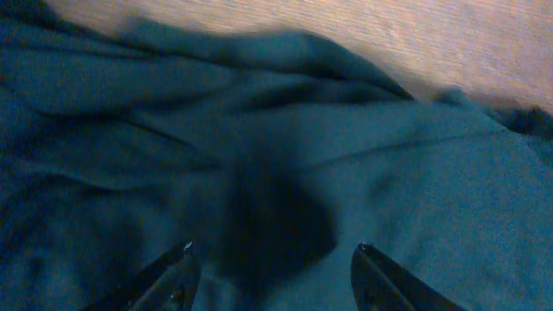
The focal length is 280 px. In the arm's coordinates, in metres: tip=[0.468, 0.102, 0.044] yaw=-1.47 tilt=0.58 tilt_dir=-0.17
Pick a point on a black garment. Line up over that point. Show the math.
Black garment: at (244, 145)
Going straight down, the gripper lands at: (256, 234)
Error right in the picture ≈ -0.007 m
Error up in the picture ≈ 0.046 m
Picture right, in the arm's axes = (cos(yaw), sin(yaw)) = (cos(-1.47), sin(-1.47)) = (0.101, -0.995)
Picture up, in the arm's axes = (-sin(yaw), cos(yaw)) = (0.995, 0.101)
Move = error right · picture right + error up · picture up = -0.007 · (0.101, -0.995) + 0.046 · (0.995, 0.101) = (0.045, 0.012) m
Goal = tip + move = (0.468, 0.102) + (0.045, 0.012) = (0.513, 0.114) m
Length of the move = √(0.045² + 0.012²) = 0.047 m
Lined up already (within 0.02 m)? 0.047 ≥ 0.02, so no
